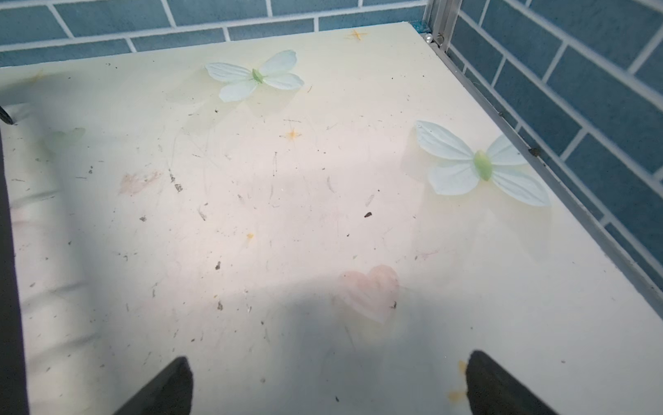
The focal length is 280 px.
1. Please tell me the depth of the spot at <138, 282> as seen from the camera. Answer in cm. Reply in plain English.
Looking through the camera, the spot at <138, 282> is about 16.7cm away.
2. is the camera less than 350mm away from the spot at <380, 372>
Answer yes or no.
Yes.
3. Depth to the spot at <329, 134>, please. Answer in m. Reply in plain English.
The spot at <329, 134> has a depth from the camera of 0.247m.
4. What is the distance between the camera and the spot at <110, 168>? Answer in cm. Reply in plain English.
The estimated depth of the spot at <110, 168> from the camera is 22.3cm.
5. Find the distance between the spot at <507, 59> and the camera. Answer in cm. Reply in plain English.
In camera coordinates, the spot at <507, 59> has a depth of 31.9cm.
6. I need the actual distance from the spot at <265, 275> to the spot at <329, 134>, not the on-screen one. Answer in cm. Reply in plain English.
Measured in 3D, the distance from the spot at <265, 275> to the spot at <329, 134> is 13.2cm.
